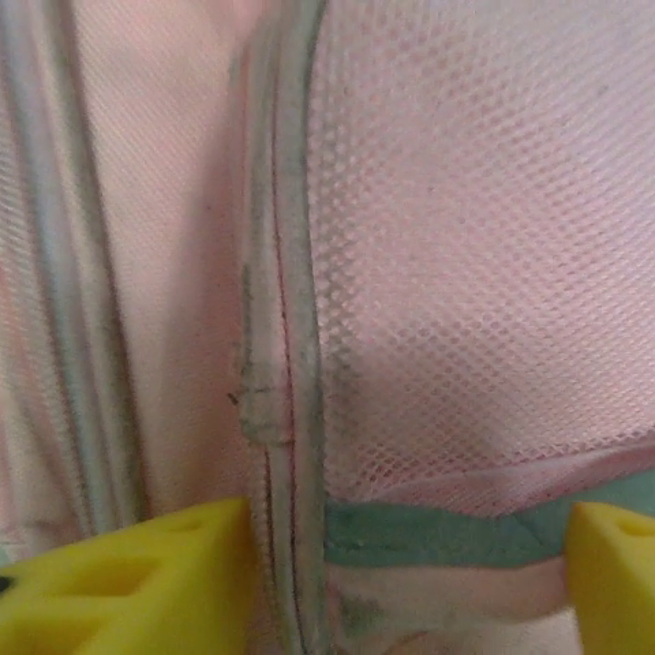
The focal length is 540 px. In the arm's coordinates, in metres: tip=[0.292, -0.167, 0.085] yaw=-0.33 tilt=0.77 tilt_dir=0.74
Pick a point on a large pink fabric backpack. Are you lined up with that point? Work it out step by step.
Large pink fabric backpack: at (418, 273)
Spot straight below the gripper: (411, 527)
Gap right in the picture ~ -0.008 m
Gap up in the picture ~ 0.041 m
Picture right, in the arm's axes = (cos(yaw), sin(yaw)) = (cos(-0.33), sin(-0.33)) = (0.946, -0.324)
Picture up, in the arm's axes = (-sin(yaw), cos(yaw)) = (0.324, 0.946)
Move = gap right * picture right + gap up * picture up = -0.008 * (0.946, -0.324) + 0.041 * (0.324, 0.946) = (0.006, 0.041) m
New position = tip + move = (0.292, -0.167) + (0.006, 0.041) = (0.298, -0.126) m
Length of the move = sqrt(0.006**2 + 0.041**2) = 0.041 m
Lined up (within 0.02 m)? 0.041 >= 0.02, so no
